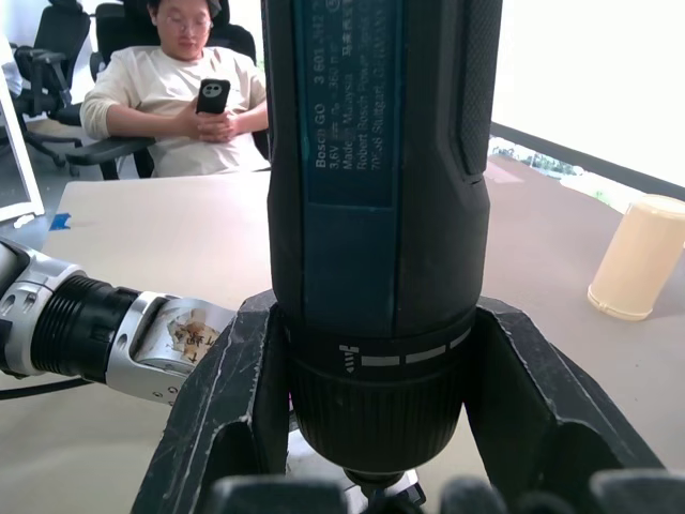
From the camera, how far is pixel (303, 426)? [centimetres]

8.8 cm

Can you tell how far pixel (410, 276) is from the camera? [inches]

2.6 in

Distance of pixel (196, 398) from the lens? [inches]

2.4 in

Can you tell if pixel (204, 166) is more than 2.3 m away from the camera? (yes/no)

no

